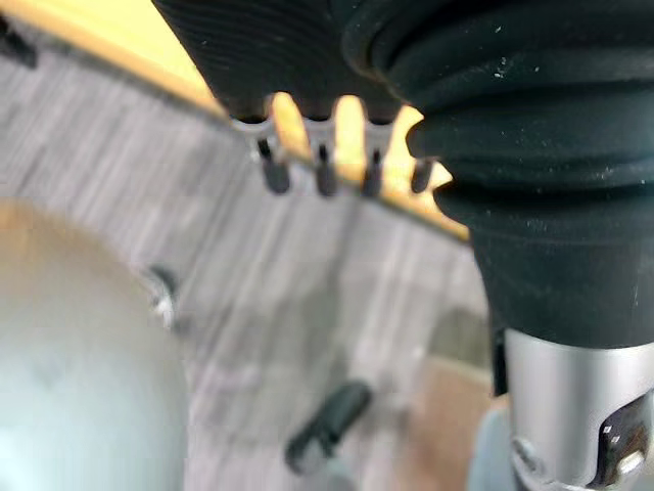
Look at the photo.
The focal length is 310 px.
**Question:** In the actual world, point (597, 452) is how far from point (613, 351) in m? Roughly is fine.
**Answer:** That's roughly 0.05 m.

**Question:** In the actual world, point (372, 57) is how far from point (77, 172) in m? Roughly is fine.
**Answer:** That's roughly 0.60 m.

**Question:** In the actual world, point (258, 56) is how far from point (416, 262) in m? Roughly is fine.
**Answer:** That's roughly 0.62 m.

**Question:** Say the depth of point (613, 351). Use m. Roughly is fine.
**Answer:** 0.07 m, roughly.

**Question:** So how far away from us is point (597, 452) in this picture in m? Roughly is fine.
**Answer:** The camera is 0.09 m from point (597, 452).

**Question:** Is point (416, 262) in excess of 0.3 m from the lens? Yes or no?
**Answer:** yes

